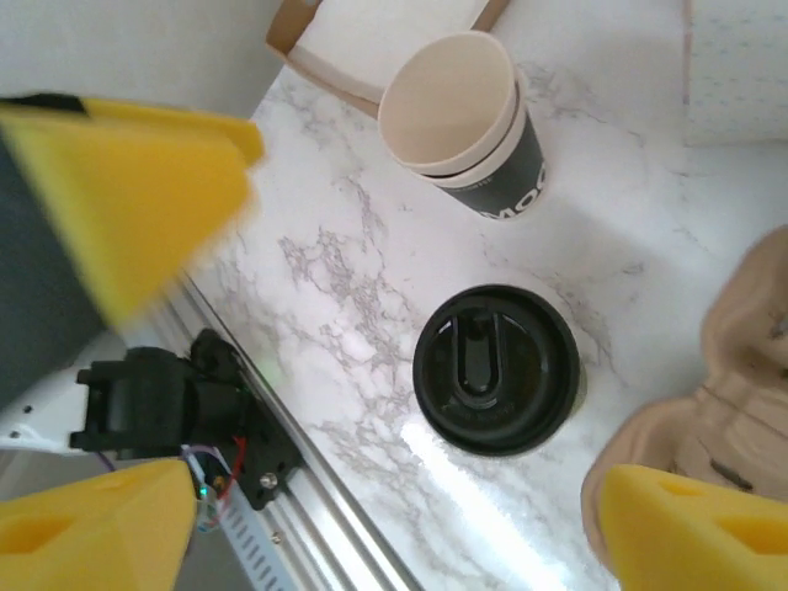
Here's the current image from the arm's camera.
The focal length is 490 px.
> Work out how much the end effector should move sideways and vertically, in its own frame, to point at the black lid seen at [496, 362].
Aligning the claw with the black lid seen at [496, 362] in the end effector's frame takes 48 millimeters right and 55 millimeters down.
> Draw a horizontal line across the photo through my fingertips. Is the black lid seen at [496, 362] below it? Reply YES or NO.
NO.
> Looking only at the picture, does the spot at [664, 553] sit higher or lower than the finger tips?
In the picture, the spot at [664, 553] appears lower than the finger tips.
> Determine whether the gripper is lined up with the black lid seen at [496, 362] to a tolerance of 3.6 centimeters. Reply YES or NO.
NO.
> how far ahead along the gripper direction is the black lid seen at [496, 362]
Measured along the approach axis, the fingertips are short of the black lid seen at [496, 362] by 133 millimeters.
